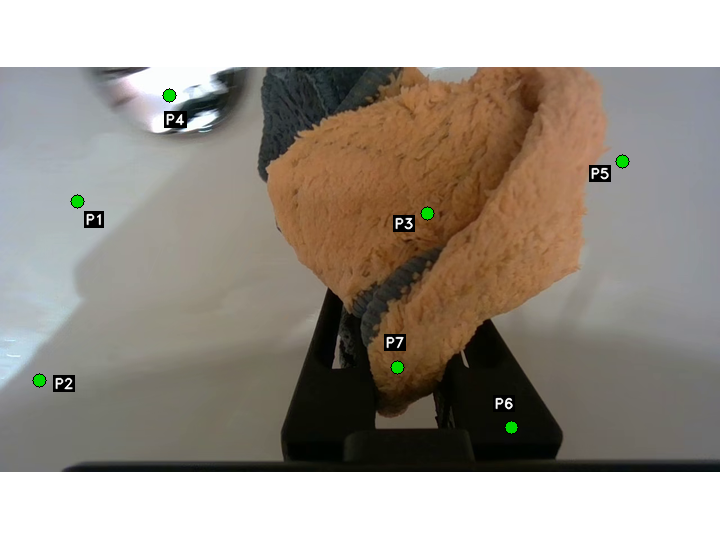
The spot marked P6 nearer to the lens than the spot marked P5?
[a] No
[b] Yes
b
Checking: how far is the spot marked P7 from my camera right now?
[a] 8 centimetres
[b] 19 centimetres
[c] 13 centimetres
a
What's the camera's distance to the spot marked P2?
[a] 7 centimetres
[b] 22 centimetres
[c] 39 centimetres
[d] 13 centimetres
b
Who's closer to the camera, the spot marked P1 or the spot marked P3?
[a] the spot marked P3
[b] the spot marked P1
a
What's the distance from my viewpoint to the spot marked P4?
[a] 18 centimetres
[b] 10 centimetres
a
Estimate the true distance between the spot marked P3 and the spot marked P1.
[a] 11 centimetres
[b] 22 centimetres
b
